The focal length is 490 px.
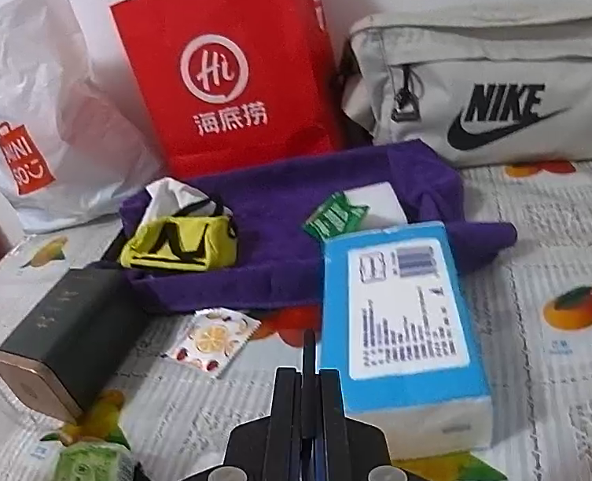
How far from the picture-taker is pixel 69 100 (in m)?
0.543

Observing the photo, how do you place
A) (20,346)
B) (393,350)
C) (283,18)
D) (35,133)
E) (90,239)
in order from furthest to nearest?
(90,239) > (35,133) > (283,18) > (20,346) > (393,350)

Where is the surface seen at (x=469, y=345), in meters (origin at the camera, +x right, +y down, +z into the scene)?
(0.093, 0.056, 0.245)

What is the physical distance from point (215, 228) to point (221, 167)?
0.185 m

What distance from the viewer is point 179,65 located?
552 mm

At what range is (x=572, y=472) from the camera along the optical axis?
0.213 m

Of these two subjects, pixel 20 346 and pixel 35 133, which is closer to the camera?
pixel 20 346

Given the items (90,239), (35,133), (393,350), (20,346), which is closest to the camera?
(393,350)

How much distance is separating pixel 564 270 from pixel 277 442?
34.2 cm

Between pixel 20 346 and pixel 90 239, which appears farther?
pixel 90 239

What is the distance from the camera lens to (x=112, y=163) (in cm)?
60.4

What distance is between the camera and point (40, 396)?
0.329 m

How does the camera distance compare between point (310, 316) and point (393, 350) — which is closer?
point (393, 350)

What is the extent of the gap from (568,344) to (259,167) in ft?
1.295

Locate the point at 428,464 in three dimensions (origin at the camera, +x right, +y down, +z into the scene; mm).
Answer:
(75, 127, 248)

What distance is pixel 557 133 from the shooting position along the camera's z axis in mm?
474

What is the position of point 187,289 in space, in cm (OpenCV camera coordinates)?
(-9.2, 4.1, 40.4)

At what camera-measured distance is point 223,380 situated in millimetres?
346

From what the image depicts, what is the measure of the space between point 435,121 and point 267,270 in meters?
0.264

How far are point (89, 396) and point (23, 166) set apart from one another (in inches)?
14.81

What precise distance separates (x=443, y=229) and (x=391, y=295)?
0.077 metres

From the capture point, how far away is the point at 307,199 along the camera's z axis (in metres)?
0.540

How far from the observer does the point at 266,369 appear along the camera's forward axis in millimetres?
346
